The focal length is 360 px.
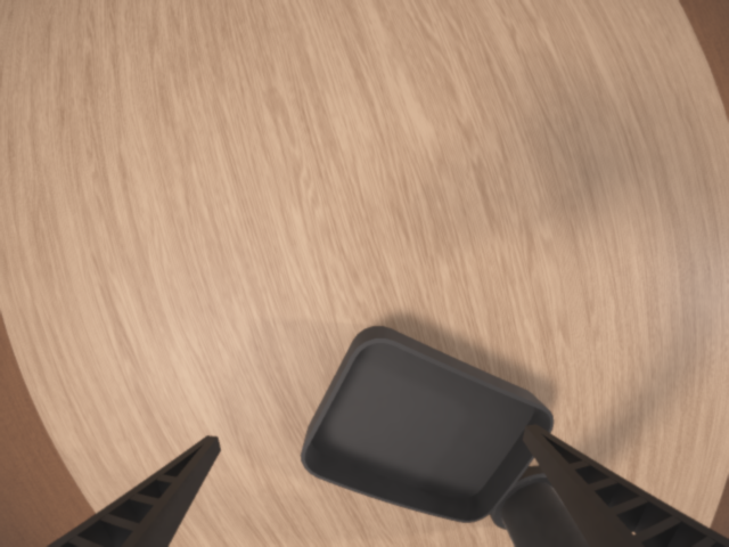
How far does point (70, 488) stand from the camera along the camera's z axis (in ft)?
3.460

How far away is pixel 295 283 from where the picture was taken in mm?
309

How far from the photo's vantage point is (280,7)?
0.279 metres

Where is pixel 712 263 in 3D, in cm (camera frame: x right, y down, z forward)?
(45.8, -1.3, 31.3)

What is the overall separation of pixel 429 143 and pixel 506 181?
7.8 cm

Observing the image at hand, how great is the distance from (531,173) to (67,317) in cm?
51.5

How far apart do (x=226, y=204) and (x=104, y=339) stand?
0.207 meters

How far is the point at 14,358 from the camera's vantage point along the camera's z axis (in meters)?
0.984

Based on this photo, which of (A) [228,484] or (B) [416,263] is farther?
(A) [228,484]

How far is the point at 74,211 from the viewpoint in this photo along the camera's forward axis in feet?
0.976

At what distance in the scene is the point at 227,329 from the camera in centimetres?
31.3

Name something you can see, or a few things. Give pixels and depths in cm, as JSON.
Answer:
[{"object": "tray", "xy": [420, 429], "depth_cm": 32.3}]

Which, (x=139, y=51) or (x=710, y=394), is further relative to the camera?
(x=710, y=394)

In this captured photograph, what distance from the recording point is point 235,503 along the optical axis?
1.100ft

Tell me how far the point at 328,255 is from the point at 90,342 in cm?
28.9

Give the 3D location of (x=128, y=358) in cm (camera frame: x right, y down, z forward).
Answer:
(-25.0, 9.0, 31.5)

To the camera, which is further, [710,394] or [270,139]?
[710,394]

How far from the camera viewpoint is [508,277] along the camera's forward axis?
12.24 inches
